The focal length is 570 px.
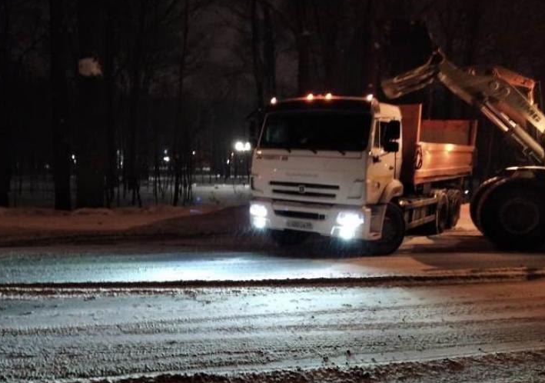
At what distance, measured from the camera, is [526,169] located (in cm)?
1260

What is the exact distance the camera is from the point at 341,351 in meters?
6.09

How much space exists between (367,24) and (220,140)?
189 feet

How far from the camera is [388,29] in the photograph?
13670mm

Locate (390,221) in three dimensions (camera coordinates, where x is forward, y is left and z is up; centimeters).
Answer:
(1165, -243, -62)

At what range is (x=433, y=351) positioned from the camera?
6.14 metres

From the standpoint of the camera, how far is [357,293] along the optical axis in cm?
850

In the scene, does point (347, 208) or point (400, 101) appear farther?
point (400, 101)

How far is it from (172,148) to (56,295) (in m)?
30.2

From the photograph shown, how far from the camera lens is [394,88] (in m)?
13.7

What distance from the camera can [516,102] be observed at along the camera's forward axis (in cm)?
1380

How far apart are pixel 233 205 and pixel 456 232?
7075 millimetres

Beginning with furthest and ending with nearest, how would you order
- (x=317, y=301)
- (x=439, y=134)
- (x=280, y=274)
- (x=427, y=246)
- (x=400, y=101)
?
(x=400, y=101), (x=439, y=134), (x=427, y=246), (x=280, y=274), (x=317, y=301)

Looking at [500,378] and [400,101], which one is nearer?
[500,378]

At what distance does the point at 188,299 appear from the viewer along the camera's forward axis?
796 centimetres

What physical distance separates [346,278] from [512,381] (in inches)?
160

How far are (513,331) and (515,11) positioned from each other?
21.4m

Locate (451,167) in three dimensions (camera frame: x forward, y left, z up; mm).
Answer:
(15170, -4810, 650)

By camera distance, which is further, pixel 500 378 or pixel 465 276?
pixel 465 276

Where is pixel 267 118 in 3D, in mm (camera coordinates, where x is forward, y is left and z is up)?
(11661, 108, 1499)

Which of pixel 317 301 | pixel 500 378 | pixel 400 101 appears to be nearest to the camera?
pixel 500 378

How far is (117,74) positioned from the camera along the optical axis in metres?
36.6

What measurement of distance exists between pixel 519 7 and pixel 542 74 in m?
5.09
